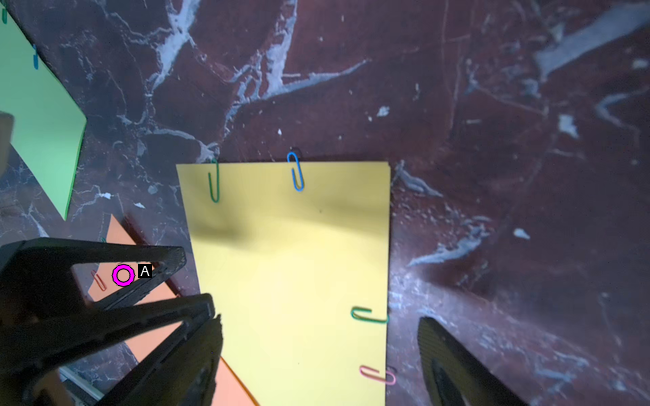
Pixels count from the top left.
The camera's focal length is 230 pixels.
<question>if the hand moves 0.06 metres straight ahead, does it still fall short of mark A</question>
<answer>Yes</answer>
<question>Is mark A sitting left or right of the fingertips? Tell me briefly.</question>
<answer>Left, that's it.</answer>
